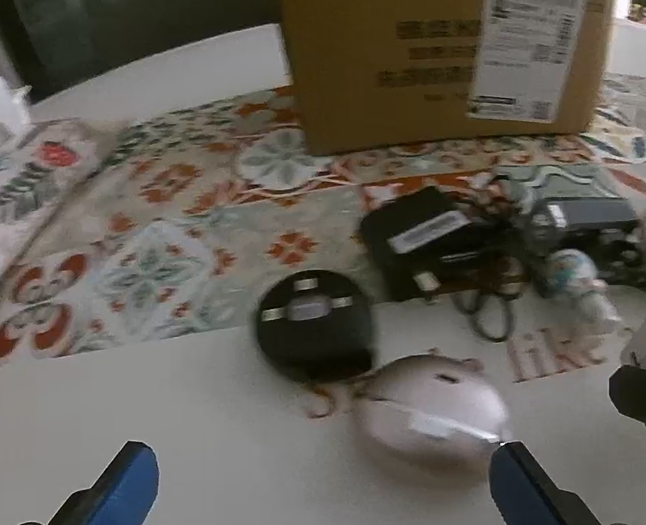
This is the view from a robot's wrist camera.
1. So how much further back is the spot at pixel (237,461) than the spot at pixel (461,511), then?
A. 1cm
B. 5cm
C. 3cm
C
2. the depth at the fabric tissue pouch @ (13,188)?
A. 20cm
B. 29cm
B
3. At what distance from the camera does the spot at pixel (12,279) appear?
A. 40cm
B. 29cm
B
